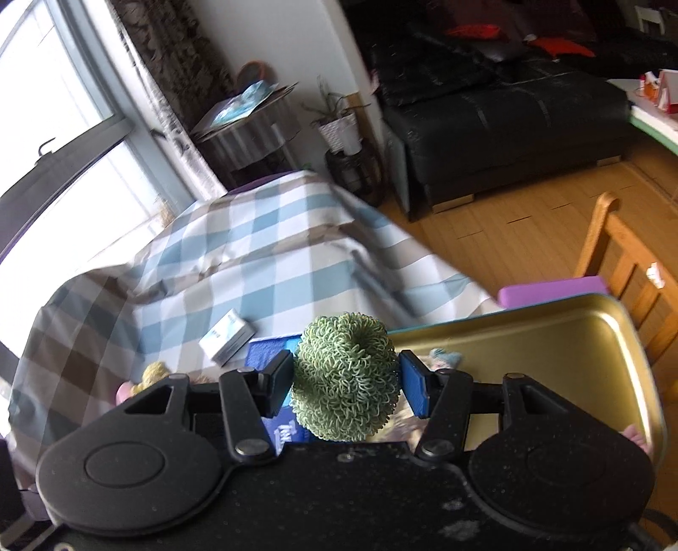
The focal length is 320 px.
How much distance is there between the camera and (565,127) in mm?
817

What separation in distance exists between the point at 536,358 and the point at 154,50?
1146 mm

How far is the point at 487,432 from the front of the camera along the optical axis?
0.801 feet

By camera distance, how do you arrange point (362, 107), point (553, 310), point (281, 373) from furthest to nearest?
1. point (362, 107)
2. point (553, 310)
3. point (281, 373)

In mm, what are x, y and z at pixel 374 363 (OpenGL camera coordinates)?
(10, -32, -117)

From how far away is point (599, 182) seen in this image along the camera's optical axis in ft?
2.979

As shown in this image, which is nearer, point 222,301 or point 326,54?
point 222,301

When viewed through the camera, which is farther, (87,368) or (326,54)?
(326,54)

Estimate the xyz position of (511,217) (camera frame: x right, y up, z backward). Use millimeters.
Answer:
(560, 211, -965)

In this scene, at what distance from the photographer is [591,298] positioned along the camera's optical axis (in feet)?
0.861

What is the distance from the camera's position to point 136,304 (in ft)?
1.896

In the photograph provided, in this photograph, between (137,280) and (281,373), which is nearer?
(281,373)

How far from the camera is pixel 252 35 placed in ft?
2.890

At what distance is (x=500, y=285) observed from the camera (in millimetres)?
819

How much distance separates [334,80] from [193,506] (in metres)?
1.277

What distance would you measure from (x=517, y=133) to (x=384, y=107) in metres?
0.514

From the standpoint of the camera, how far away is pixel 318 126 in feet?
3.576

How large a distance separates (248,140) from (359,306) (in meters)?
0.707

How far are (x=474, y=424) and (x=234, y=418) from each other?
26.3 centimetres

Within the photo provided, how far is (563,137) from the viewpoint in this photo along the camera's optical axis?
847 mm

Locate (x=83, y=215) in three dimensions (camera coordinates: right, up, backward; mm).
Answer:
(-1804, 434, -1565)

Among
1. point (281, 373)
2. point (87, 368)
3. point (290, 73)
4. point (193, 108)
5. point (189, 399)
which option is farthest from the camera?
point (290, 73)

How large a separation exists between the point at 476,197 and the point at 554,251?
380 mm
